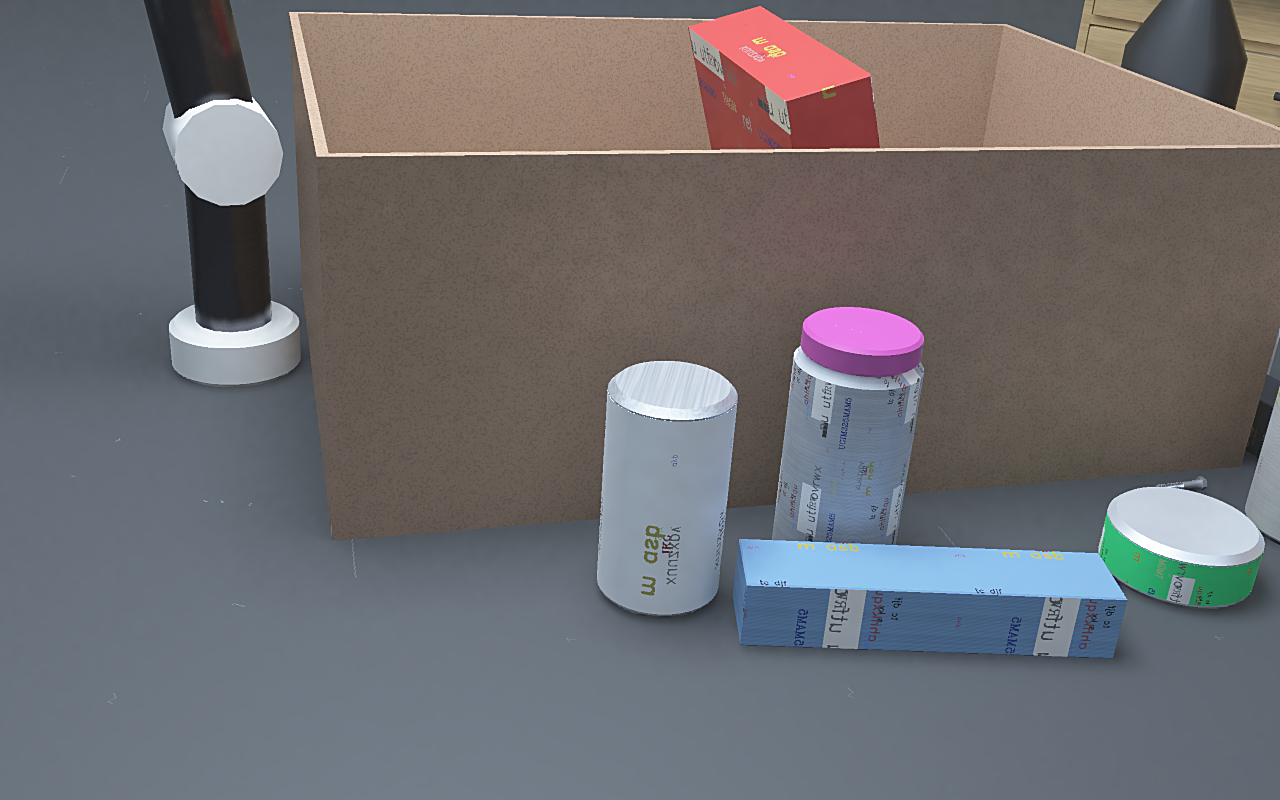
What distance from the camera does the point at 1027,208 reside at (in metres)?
0.786

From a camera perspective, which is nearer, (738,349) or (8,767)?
(8,767)

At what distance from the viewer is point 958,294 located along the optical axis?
0.799 metres

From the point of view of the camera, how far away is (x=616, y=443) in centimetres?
68.0

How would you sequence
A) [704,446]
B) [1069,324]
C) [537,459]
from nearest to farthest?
1. [704,446]
2. [537,459]
3. [1069,324]

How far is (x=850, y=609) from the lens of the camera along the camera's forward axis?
0.686 meters

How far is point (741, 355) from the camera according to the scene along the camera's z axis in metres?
0.778

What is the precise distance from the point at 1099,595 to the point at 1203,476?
0.847 feet

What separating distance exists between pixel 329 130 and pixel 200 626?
49.4 cm

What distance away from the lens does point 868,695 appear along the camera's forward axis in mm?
663

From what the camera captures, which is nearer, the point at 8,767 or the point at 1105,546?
the point at 8,767

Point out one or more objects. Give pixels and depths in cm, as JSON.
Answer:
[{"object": "jar", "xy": [849, 428], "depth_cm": 70.3}, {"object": "can", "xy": [665, 487], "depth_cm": 67.4}]

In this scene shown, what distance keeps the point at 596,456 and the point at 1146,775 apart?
33.4 cm

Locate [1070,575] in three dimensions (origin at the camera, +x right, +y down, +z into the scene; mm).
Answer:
(224, 91, 705)

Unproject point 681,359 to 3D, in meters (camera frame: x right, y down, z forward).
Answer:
(0.024, -0.023, 0.769)

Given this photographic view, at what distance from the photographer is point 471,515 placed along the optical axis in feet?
2.550

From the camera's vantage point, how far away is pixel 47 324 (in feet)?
3.309

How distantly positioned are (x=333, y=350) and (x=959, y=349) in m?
0.368
